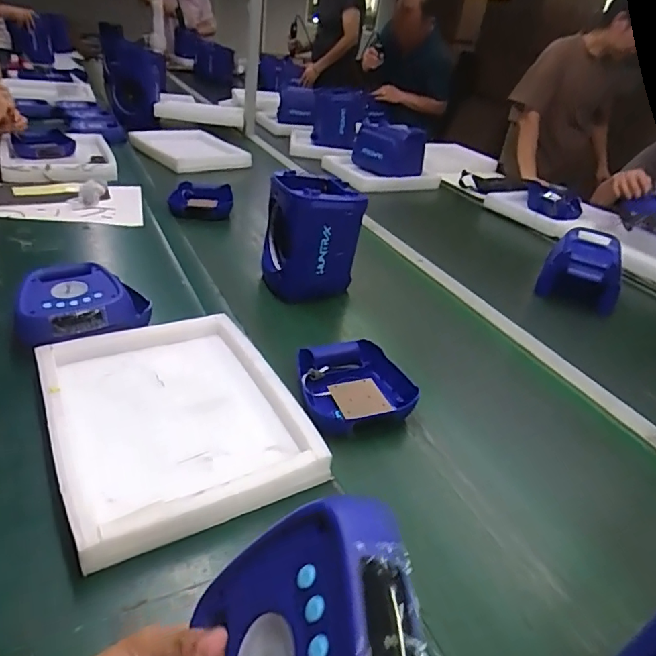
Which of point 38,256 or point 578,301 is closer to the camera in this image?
point 38,256

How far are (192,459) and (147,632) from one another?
28.7 centimetres

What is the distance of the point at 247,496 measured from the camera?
1.793ft

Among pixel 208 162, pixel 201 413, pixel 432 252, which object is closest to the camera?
pixel 201 413

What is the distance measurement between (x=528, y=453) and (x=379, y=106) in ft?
7.274

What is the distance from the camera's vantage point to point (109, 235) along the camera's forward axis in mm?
1155

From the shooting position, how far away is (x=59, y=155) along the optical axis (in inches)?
57.66

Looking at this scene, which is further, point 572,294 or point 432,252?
point 432,252

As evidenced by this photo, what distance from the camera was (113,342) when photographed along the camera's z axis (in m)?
0.751

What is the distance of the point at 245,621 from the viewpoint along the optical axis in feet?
0.953

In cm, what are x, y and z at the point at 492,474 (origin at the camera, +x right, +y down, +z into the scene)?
(31.9, 28.4, 97.1)

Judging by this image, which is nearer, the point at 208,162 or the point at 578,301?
the point at 578,301

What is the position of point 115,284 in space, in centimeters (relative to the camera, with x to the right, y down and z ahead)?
(-34.2, -7.1, 80.4)

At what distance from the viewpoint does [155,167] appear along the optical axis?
160.2 cm

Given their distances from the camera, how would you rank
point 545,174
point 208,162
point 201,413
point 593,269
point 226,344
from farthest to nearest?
1. point 545,174
2. point 208,162
3. point 593,269
4. point 226,344
5. point 201,413

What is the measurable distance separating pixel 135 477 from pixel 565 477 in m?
0.724

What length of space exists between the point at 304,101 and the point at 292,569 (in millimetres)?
2470

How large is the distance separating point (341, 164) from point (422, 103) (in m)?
1.036

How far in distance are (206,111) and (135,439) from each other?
187.7 cm

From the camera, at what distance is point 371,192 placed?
75.41 inches

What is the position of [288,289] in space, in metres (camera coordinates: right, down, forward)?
(-0.080, -0.078, 1.008)

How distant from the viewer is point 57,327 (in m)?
0.718

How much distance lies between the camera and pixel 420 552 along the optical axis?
605mm
